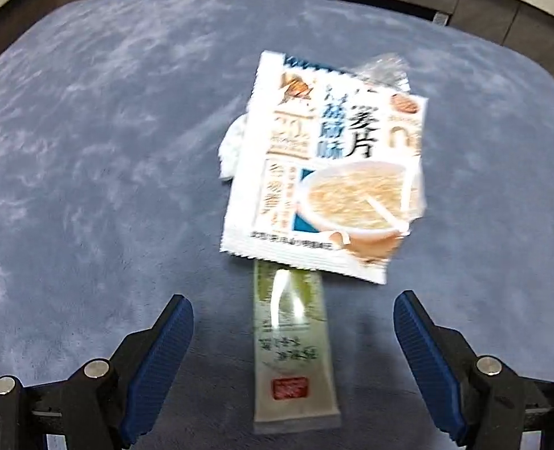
Given pixel (151,224) and pixel (125,402), return the one farther from the camera. -> Pixel (151,224).
So how far away from us is pixel (125,39) in this picture? Report lengths in inches. -> Around 11.1 inches.
Of pixel (198,260) and pixel (307,327), which is a longer way from the camera? -> Pixel (198,260).
Give the depth of pixel (18,347) relative to the camera. Report lengths in inches. -> Around 5.5 inches.
What's the depth to pixel (209,426)? Report lengths in inches. -> Around 5.2 inches.
Report the point-to-point distance between pixel (198,260) and pixel (125,402). Report lengths in inches. -> Around 4.1 inches.
Please give distance of pixel (307,327) from pixel (209,426). Report lengths in inches. -> Around 2.4 inches.
Estimate how far pixel (18,347) lies from pixel (151,224) in the physical scene. Report lengths in inches. -> Around 4.1 inches.
